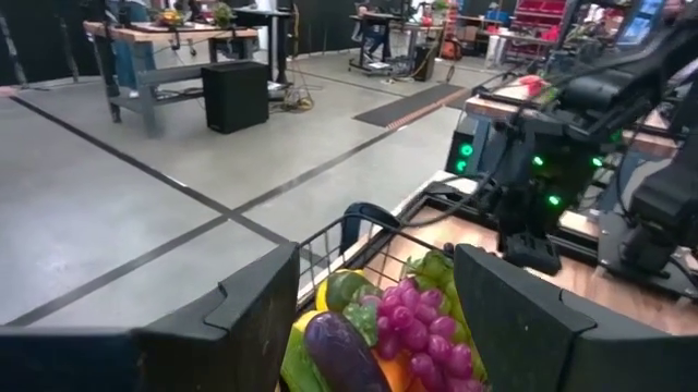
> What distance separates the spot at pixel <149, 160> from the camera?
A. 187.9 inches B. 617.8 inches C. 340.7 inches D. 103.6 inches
D
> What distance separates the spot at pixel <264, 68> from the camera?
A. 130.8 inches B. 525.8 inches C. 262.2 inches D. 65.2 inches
A
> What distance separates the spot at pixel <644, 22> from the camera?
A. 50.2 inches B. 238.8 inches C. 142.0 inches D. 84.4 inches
D
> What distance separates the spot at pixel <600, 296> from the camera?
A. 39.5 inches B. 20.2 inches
B
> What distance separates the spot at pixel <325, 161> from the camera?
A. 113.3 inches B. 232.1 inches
A
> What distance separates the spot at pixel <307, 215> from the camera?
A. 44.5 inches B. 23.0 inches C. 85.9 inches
C
